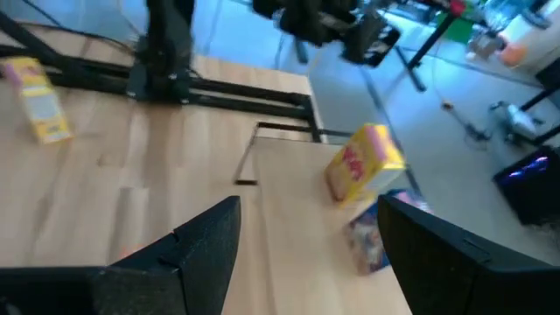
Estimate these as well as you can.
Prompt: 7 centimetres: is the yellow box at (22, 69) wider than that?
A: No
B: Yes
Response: A

